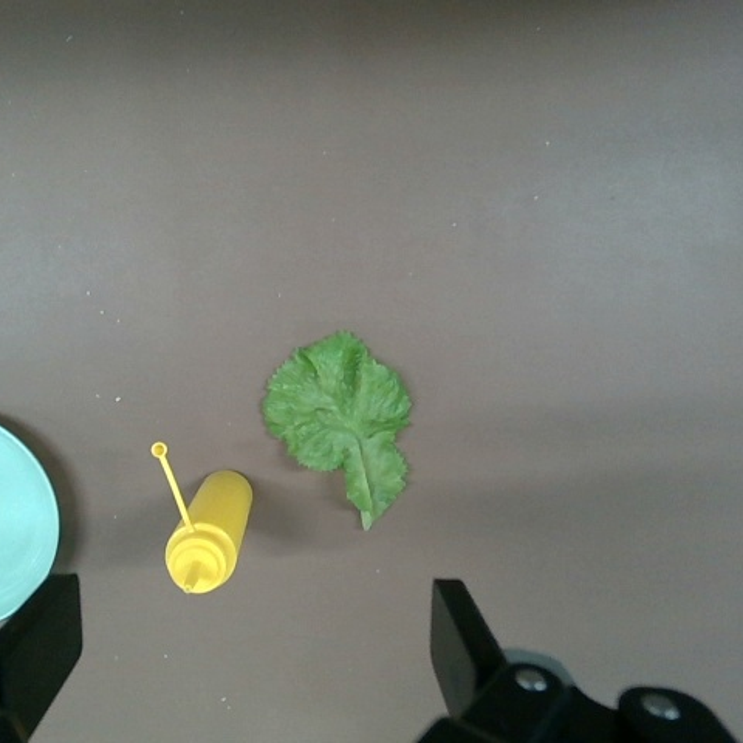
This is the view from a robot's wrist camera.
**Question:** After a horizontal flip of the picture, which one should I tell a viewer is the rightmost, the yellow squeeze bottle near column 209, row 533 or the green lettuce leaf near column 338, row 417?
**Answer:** the yellow squeeze bottle

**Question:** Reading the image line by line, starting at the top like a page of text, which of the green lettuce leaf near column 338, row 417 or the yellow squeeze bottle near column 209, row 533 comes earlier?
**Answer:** the green lettuce leaf

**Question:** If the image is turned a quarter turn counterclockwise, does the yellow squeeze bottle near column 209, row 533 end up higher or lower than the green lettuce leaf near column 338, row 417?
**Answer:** lower

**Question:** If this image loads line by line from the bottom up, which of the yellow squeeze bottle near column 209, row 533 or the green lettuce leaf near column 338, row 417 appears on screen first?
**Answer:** the yellow squeeze bottle

